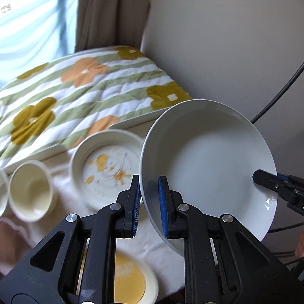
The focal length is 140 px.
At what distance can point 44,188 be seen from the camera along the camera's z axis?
0.226 m

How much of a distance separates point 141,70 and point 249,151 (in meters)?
0.794

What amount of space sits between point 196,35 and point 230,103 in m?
0.439

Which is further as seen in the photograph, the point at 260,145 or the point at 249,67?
the point at 249,67

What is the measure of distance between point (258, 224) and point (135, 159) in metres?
0.261

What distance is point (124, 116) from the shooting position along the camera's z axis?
1.918 ft

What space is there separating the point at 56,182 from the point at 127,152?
0.553ft

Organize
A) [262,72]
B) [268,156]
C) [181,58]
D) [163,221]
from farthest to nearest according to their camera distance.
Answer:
1. [181,58]
2. [262,72]
3. [268,156]
4. [163,221]

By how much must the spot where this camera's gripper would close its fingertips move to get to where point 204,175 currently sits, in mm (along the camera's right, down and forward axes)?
(57, -3, 11)

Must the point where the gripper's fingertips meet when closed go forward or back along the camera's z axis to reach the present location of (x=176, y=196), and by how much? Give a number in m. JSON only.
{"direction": "back", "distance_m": 0.043}

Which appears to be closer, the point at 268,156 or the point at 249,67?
the point at 268,156

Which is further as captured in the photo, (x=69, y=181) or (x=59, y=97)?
(x=59, y=97)

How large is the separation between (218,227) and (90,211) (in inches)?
9.67

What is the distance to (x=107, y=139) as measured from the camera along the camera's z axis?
294 mm

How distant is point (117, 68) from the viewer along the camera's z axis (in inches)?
28.66

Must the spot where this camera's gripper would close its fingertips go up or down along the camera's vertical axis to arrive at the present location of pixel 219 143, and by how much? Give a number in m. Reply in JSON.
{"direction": "up", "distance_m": 0.037}

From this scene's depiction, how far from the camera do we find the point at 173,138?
13.7 cm

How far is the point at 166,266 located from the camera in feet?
0.712

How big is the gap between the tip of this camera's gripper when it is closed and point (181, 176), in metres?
0.031

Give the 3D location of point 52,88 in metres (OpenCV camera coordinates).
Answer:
(-0.515, -0.321, 0.567)

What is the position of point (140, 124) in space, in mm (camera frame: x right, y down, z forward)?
(-27, -65, 332)

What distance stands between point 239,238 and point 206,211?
3.40 inches

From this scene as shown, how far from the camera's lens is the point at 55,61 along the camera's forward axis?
0.633 metres

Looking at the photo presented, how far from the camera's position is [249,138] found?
156mm

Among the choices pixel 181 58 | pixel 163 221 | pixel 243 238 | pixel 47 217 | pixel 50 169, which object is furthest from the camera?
pixel 181 58

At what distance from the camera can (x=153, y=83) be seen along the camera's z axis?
2.378 ft

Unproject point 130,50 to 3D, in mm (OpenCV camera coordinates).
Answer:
(-159, -738, 857)
